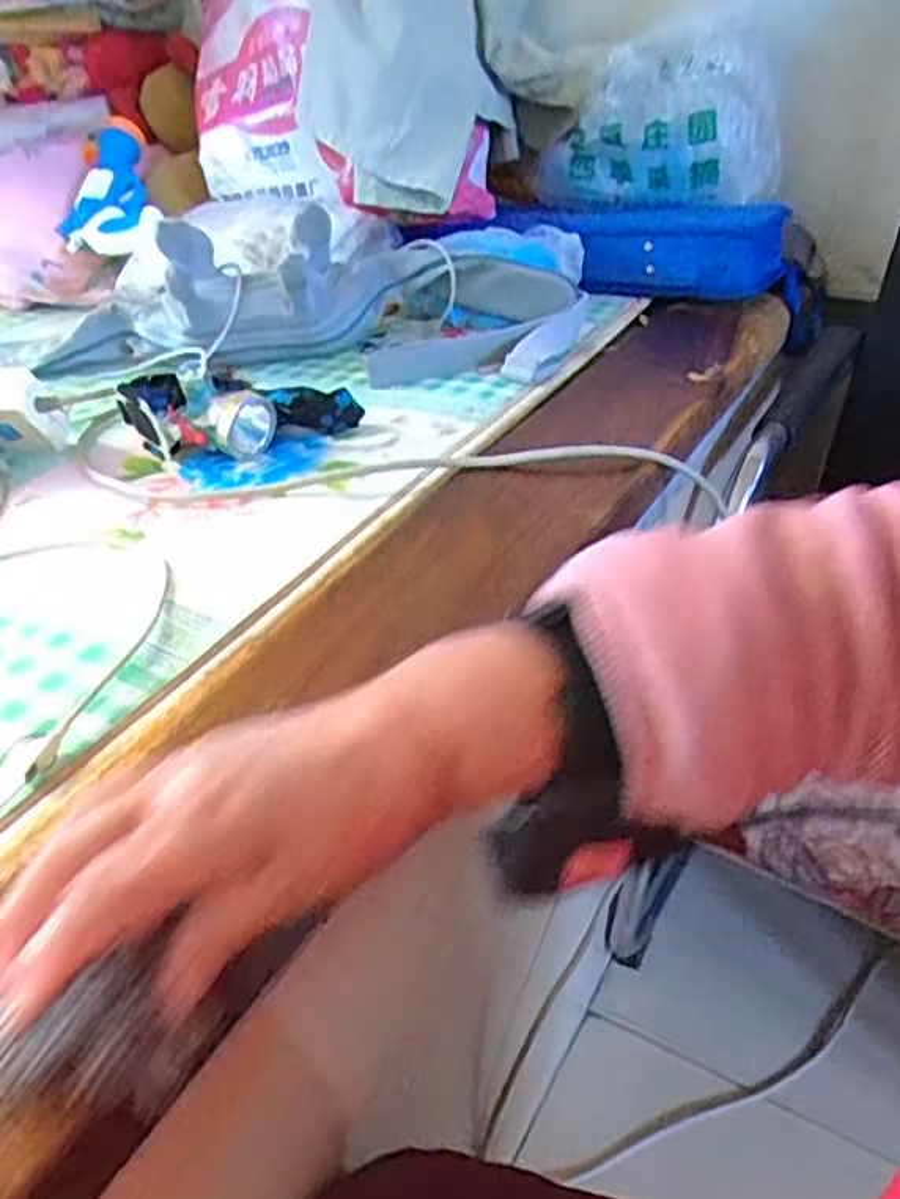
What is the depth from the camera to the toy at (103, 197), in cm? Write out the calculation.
Edges: (123, 119), (77, 251)
Real span across the line of sight ≈ 17.2 cm
Apparent span = sqrt((123 - 77)^2 + (251 - 119)^2) = 140 px
Focal length ≈ 890 px
Depth = focal length * real span / apparent span = 890 * 17.2 / 140 = 109.3 cm
